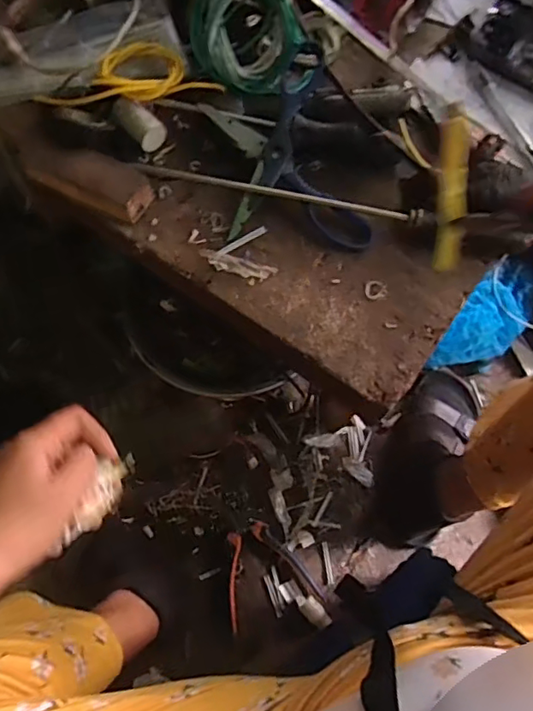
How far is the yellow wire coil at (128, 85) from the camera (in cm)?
52.7
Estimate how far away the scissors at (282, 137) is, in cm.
52.0
